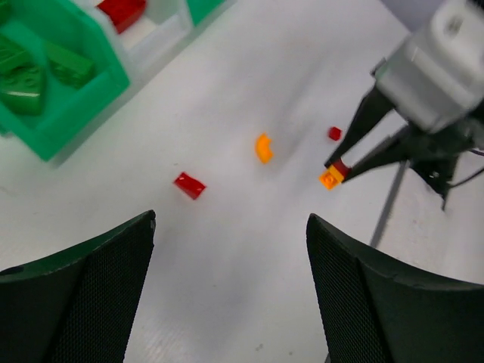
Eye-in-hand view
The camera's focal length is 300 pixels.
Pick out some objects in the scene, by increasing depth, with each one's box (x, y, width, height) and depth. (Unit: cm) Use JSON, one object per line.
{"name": "green plastic bin", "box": [0, 0, 129, 160], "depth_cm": 27.0}
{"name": "green lego brick", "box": [0, 65, 45, 51], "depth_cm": 27.9}
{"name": "green lego brick", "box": [44, 42, 51, 46], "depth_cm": 29.1}
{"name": "white plastic bin", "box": [73, 0, 151, 87], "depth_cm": 32.7}
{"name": "orange curved lego piece", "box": [255, 133, 18, 30], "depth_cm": 38.6}

